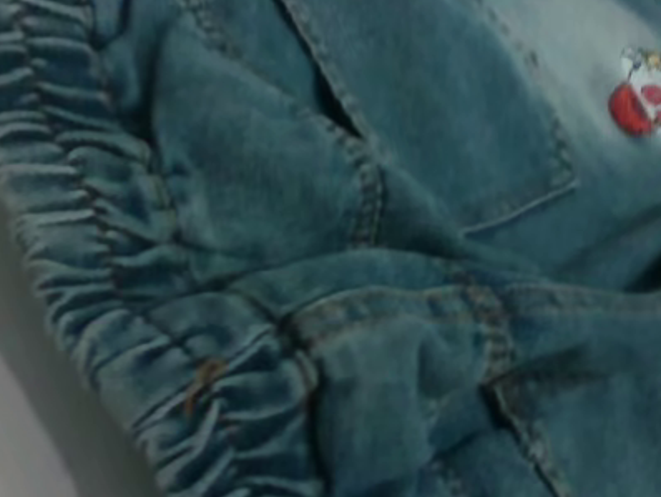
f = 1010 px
Between the point at (432, 54) and the waistband at (135, 329), what's closest to the camera?
the waistband at (135, 329)
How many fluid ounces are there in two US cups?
16 fluid ounces
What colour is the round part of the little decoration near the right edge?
Red
Give the depth of the point at (186, 140) relative to the camera.
about 27.2 cm
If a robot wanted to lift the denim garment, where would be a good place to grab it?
By the gathered, stretchy edge
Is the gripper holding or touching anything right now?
No gripper fingers are visible, so nothing can be seen being held.
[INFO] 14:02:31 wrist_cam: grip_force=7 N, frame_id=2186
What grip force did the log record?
7 N
